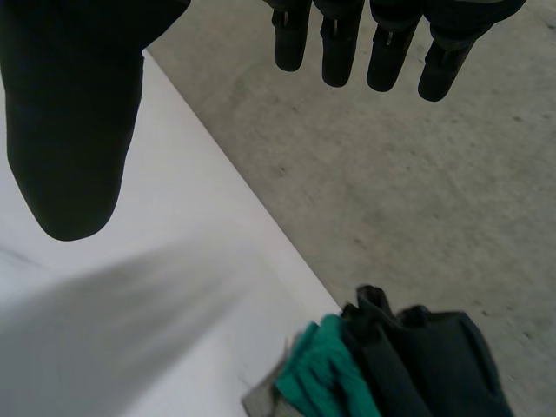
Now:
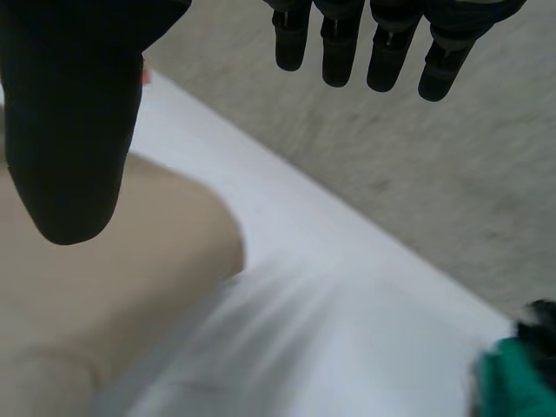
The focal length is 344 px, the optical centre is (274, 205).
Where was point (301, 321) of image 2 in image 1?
[151, 242]
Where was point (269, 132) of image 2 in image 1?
[193, 86]
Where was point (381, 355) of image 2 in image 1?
[219, 297]
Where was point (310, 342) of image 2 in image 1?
[152, 261]
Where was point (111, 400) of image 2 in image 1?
out of view
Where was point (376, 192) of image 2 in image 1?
[274, 175]
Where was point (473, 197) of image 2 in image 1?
[352, 204]
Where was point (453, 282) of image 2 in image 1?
[313, 274]
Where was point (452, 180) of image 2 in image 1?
[339, 184]
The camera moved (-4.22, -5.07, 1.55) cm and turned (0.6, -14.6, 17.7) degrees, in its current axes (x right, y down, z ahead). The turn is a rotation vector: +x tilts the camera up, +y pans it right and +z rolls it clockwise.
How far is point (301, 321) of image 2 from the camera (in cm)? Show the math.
Same point in image 1: (151, 242)
Lens distortion: small
With the camera's turn undone = (151, 242) rotated by (-0.6, 14.6, -17.7) degrees = (258, 265)
Shift in y = 265 − 321 = -56 px
Pixels from centre = 265 − 205 = 60 px
Depth = (focal length × move down − pixels from centre × move ahead) ÷ shift = (344 × (-5.07) − 60 × 1.55) ÷ (-56) = (-1744.08 − 93) ÷ (-56) = -1837.08 ÷ (-56) = 32.8 cm
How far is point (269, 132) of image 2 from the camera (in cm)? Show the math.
Same point in image 1: (193, 86)
Lens distortion: small
With the camera's turn undone = (193, 86) rotated by (-0.6, 14.6, -17.7) degrees = (251, 110)
Shift in y = 110 − 132 = -22 px
Pixels from centre = 110 − 205 = -95 px
Depth = (focal length × move down − pixels from centre × move ahead) ÷ shift = (344 × (-5.07) − (-95) × 1.55) ÷ (-22) = (-1744.08 − (-147.25)) ÷ (-22) = -1596.83 ÷ (-22) = 72.6 cm
